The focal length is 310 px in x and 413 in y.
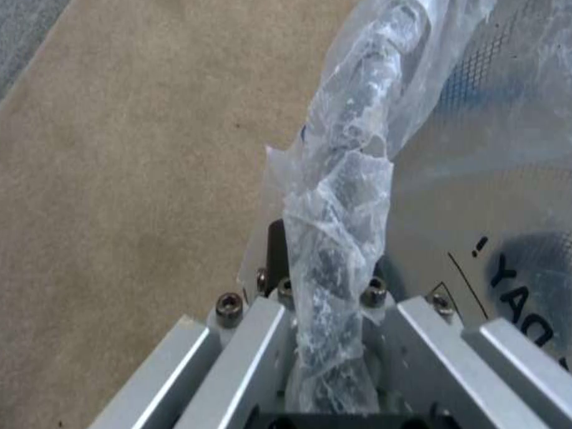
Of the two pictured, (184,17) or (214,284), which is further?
(184,17)

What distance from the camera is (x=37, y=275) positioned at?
1.221 feet

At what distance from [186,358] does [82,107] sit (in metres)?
0.501

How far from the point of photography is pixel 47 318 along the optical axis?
0.358 m

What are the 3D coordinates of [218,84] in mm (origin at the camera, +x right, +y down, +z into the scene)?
(-112, -162, 509)

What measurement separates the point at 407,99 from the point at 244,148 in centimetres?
37.0

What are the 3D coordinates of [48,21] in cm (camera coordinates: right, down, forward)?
(-40.3, -24.7, 51.5)

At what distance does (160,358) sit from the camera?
7.5 centimetres

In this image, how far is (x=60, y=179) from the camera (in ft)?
1.371

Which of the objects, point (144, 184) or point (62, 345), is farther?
point (144, 184)

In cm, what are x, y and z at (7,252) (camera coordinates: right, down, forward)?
(-34.9, 3.6, 37.6)

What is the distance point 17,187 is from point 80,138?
0.090 meters

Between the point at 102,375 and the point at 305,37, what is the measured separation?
1.694 ft

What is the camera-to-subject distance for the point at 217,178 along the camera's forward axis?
450mm

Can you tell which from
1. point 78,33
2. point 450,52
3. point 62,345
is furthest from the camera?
point 78,33

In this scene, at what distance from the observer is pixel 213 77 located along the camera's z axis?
513mm

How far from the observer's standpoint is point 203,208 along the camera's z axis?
16.96 inches

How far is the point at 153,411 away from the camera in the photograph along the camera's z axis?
0.065 meters

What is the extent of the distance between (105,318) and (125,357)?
0.146 feet

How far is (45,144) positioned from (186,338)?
484mm

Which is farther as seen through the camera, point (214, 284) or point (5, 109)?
point (5, 109)

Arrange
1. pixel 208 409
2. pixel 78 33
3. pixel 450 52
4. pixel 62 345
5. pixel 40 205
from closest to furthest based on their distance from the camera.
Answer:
pixel 208 409 < pixel 450 52 < pixel 62 345 < pixel 40 205 < pixel 78 33

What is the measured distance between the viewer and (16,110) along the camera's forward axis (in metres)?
0.446
